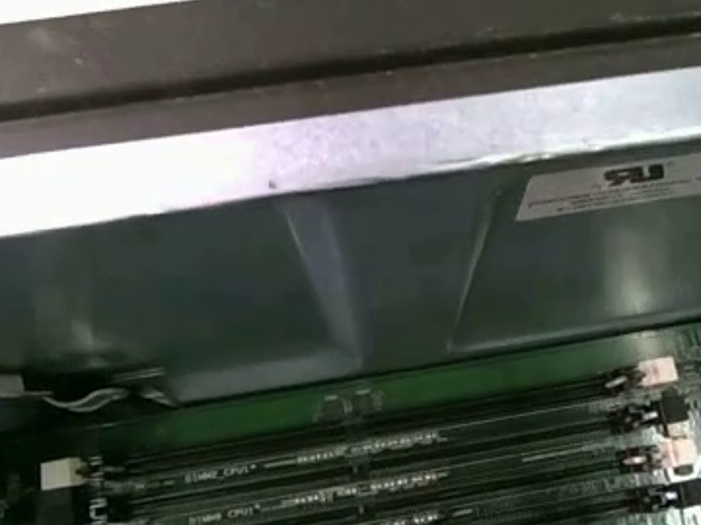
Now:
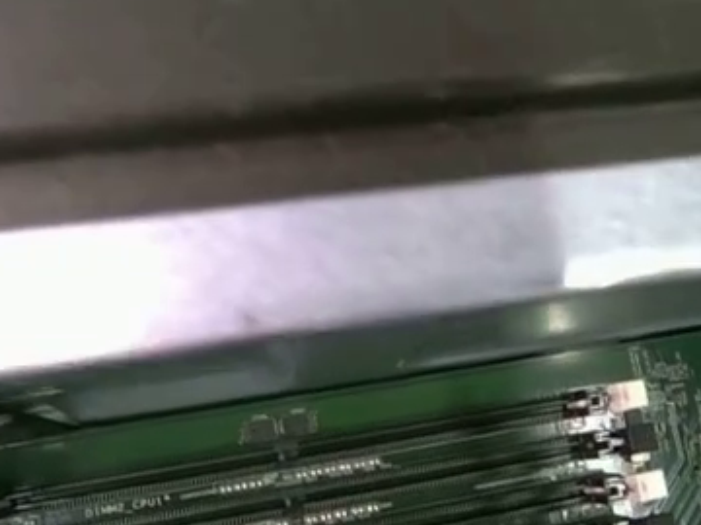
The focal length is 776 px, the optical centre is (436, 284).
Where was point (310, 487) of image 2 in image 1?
[375, 457]
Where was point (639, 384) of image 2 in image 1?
[669, 360]
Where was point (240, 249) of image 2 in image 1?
[267, 149]
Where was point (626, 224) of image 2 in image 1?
[505, 129]
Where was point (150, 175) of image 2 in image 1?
[216, 109]
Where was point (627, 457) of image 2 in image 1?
[662, 428]
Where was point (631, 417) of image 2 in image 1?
[665, 392]
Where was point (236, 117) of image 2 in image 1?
[264, 74]
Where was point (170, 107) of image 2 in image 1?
[226, 69]
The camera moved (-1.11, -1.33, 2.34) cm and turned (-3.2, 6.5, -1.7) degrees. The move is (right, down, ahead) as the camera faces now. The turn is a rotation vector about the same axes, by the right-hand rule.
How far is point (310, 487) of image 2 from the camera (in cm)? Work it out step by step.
Match in image 1: (375, 457)
Lens distortion: small
Corrected for the turn = (375, 457) rotated by (3.2, -6.5, 1.7) degrees = (282, 411)
Parallax in y = 411 − 487 = -76 px
Pixels from centre = 411 − 284 = 127 px
Depth = (focal length × move down − pixels from centre × move ahead) ÷ parallax = (776 × (-1.33) − 127 × 2.34) ÷ (-76) = (-1032.08 − 297.18) ÷ (-76) = -1329.26 ÷ (-76) = 17.5 cm
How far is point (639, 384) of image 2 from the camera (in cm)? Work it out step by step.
Match in image 1: (669, 360)
Lens distortion: small
Corrected for the turn = (669, 360) rotated by (3.2, -6.5, 1.7) degrees = (573, 320)
Parallax in x = 573 − 639 = -66 px
Pixels from centre = 573 − 436 = 137 px
Depth = (focal length × move right − pixels from centre × move ahead) ÷ parallax = (776 × (-1.11) − 137 × 2.34) ÷ (-66) = (-861.36 − 320.58) ÷ (-66) = -1181.94 ÷ (-66) = 17.9 cm
